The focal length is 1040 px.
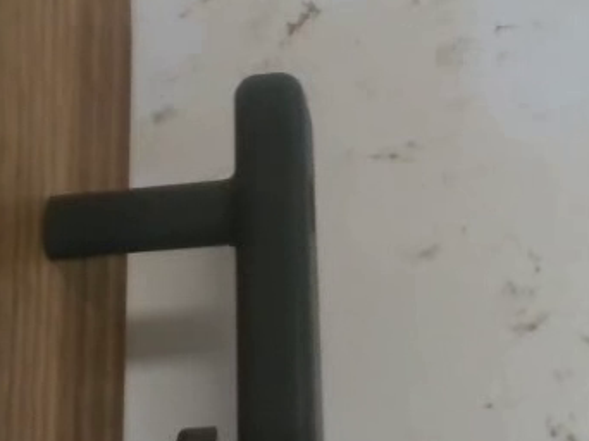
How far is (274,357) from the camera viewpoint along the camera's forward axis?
195 mm

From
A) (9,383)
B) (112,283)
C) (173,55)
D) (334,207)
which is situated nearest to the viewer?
(9,383)

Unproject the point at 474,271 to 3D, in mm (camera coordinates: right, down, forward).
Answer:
(45, 13, 262)

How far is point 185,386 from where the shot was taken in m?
0.265

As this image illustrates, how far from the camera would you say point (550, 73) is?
0.277 meters

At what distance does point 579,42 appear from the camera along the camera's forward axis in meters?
0.278

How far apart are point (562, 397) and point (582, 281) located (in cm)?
2.9

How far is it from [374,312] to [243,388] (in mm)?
75

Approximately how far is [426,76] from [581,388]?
92mm

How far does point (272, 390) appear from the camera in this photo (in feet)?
0.633

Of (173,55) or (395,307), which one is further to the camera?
(173,55)

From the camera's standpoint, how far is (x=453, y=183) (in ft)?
0.891

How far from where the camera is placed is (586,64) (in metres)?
0.276

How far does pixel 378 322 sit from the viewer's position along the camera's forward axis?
10.33 inches

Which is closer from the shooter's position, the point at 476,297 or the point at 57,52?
the point at 57,52

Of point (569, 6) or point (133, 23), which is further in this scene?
point (133, 23)

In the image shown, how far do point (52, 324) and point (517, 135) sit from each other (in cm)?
13.1

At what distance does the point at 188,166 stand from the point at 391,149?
56mm

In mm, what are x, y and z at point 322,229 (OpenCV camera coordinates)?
(7, 2, 274)

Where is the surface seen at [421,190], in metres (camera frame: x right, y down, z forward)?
(0.033, -0.008, 0.273)

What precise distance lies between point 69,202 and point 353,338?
85 mm

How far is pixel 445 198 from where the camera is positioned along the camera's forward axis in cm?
27.0

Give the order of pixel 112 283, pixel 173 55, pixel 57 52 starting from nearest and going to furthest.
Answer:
pixel 57 52
pixel 112 283
pixel 173 55
